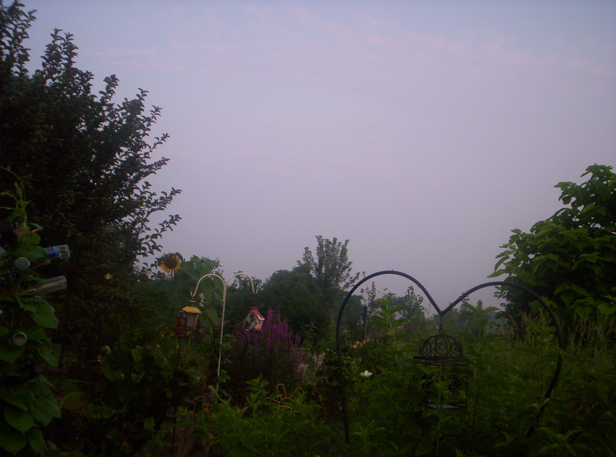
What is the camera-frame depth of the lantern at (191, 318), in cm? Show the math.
Opposite edges: (191, 306), (191, 330)
Physical span across the line of sight ≈ 20.7 cm
Span in pixels = 330 - 306 = 24 px
Focal length ≈ 660 px
Depth = focal length * physical span / span in pixels = 660 * 20.7 / 24 = 569.2 cm
